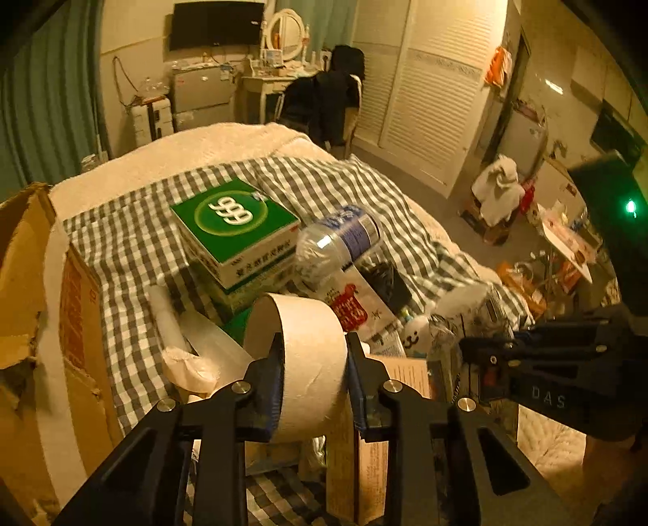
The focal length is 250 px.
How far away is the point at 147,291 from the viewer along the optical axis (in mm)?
220

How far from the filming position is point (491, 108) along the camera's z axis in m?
1.24

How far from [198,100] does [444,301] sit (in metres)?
1.80

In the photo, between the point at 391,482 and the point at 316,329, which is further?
the point at 316,329

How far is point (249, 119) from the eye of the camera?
1.70 m

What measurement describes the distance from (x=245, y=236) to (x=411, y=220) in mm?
257

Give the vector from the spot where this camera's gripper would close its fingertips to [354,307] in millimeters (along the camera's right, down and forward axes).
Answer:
(35, -10, 77)

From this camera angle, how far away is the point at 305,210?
0.29 meters

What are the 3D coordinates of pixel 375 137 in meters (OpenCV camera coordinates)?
(0.600, -1.370, 2.122)

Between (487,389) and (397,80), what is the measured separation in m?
2.39

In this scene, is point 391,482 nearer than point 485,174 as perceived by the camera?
Yes

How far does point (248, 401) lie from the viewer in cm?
7.3

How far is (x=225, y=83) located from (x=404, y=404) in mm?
1920

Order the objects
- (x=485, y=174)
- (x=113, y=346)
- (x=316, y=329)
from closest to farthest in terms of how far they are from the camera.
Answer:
1. (x=316, y=329)
2. (x=113, y=346)
3. (x=485, y=174)

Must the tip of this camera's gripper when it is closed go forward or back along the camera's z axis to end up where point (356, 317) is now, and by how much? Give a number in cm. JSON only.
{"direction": "forward", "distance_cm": 7.7}

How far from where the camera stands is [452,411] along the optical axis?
6.5 centimetres

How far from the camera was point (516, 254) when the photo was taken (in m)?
1.49

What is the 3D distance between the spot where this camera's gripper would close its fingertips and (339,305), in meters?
0.09

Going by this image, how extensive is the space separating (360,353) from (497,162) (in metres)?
1.83

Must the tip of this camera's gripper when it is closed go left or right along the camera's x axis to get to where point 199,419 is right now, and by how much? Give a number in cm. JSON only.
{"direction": "left", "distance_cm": 3.5}

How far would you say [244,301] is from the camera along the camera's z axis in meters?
0.20

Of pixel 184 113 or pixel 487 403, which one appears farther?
pixel 184 113

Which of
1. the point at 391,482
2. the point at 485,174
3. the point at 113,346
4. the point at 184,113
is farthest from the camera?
the point at 485,174

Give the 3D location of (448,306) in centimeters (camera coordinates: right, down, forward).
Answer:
(9.6, 2.1, 15.9)

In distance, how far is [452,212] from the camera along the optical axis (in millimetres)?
1677

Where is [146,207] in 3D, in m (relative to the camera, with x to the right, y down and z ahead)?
(-0.226, -0.094, 0.271)

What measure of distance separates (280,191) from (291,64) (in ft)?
6.83
